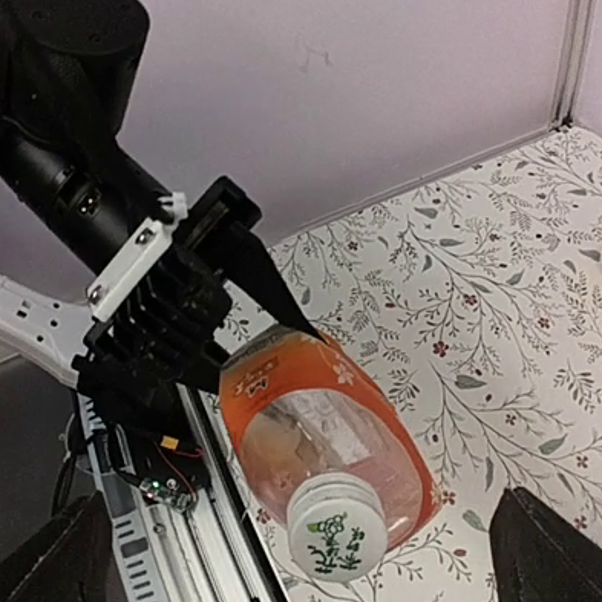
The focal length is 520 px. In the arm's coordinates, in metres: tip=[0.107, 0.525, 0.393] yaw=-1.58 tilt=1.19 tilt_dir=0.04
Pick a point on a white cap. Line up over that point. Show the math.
White cap: pixel (337, 524)
Spot straight below the gripper: (326, 568)
Gap right in the image ≈ 0.004 m
Gap up in the image ≈ 0.012 m
Image right, in the arm's axes = (cos(yaw), sin(yaw)) = (cos(-1.58), sin(-1.58)) = (-0.009, -1.000)
Image up, in the arm's axes = (-sin(yaw), cos(yaw)) = (1.000, -0.009)
Move = gap right · image right + gap up · image up = 0.004 · (-0.009, -1.000) + 0.012 · (1.000, -0.009) = (0.012, -0.004) m
Target = tip + move = (0.107, 0.525) + (0.012, -0.004) = (0.119, 0.521) m
Distance to move = √(0.012² + (-0.004)²) = 0.013 m
Already lined up (within 0.02 m)? 0.013 < 0.02, so yes
